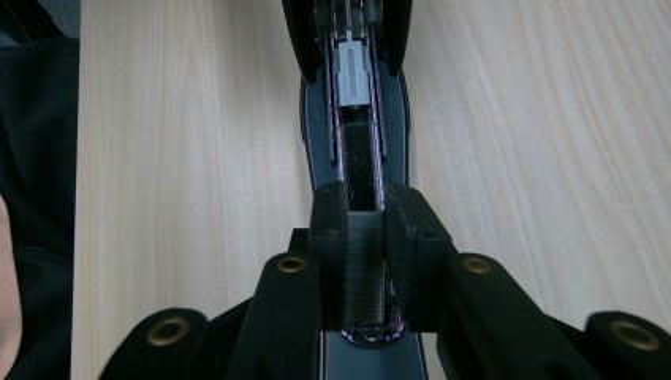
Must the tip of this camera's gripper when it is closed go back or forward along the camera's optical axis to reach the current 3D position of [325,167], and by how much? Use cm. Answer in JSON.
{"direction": "forward", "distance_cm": 4.6}

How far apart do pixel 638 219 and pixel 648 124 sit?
0.048 meters

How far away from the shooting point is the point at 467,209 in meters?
0.164

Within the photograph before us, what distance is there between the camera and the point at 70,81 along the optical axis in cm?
21.8

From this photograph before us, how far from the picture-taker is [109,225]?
177 millimetres

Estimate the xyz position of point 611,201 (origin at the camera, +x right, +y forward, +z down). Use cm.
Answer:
(13.0, 16.0, 0.6)

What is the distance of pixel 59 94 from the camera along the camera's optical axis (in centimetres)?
21.2

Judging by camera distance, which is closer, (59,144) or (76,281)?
(76,281)

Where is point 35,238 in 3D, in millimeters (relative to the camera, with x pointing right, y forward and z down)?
(-176, 201, 29)

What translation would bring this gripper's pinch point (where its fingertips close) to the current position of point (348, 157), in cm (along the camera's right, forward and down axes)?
(-0.3, 1.9, -1.9)

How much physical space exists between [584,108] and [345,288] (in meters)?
0.166

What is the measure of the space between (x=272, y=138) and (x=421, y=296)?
0.126 meters

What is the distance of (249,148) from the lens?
0.180 m

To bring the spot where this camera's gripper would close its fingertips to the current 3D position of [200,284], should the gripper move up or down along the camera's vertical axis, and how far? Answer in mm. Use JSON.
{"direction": "down", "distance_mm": 39}

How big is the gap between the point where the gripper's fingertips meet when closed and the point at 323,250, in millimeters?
38

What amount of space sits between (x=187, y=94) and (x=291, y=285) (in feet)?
0.530

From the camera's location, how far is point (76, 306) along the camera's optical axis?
16.9 cm

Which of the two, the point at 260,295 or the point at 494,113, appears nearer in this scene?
the point at 260,295

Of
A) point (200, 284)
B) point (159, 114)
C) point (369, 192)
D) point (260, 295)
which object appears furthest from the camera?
point (159, 114)

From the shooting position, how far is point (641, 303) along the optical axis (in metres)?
0.150

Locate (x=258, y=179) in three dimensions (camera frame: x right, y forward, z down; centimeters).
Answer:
(-3.9, 17.6, -0.5)

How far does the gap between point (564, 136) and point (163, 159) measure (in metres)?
0.205

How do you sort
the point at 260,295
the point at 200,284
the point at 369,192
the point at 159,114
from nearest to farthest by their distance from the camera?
the point at 260,295
the point at 369,192
the point at 200,284
the point at 159,114

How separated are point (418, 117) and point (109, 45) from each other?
18.5cm

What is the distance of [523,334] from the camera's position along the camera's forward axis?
5.2cm

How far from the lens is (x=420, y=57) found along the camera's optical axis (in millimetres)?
184
